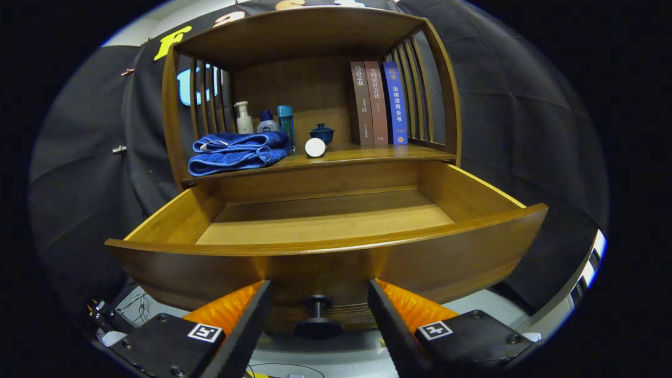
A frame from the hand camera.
Nearer to camera: the wooden drawer at pixel [328, 264], or the spot at [349, 158]?

the wooden drawer at pixel [328, 264]

How far back from the folded blue towel at pixel [236, 151] is the spot at [342, 84] along the optical axis? No need to be exact.

10 inches

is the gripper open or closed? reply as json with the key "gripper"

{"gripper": "open"}

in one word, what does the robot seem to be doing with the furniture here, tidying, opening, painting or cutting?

opening

How far from the camera would you say the spot at [227, 99] is? No need to be exact.

21 inches

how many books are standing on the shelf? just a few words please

three books

Need to know the nearer one: the spot at pixel [390, 153] or the small blue lidded cup at pixel [322, 133].

the spot at pixel [390, 153]

